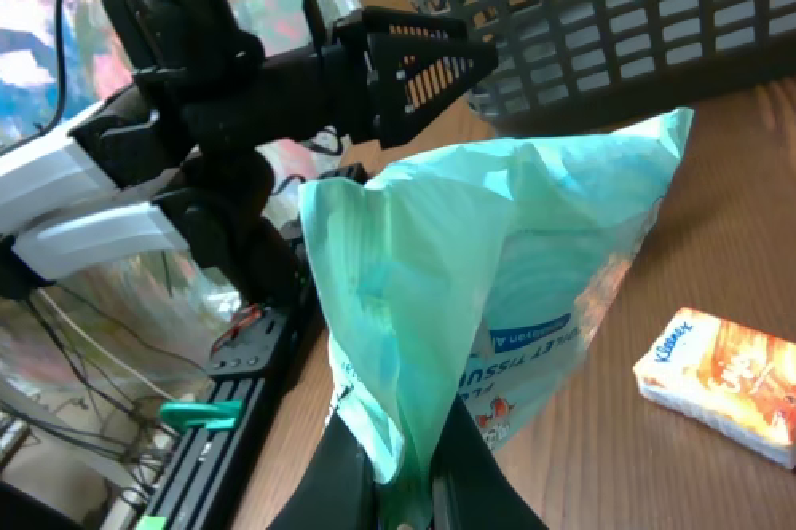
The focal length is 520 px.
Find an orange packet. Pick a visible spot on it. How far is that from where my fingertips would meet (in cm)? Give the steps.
Where the fingertips would meet: pixel (386, 430), depth ≈ 9.5 cm
Orange packet: pixel (752, 383), depth ≈ 24.0 cm
Forward = object depth - fingertip depth = 24.0 - 9.5 = 14.5 cm
Right of the fingertips ≈ 17.1 cm
Down from the fingertips ≈ 3.2 cm
Total distance = √(forward² + right² + down²) = √(14.5² + 17.1² + 3.2²) = 22.6 cm
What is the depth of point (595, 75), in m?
0.453
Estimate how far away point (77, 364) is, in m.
1.909
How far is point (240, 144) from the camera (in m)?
0.362
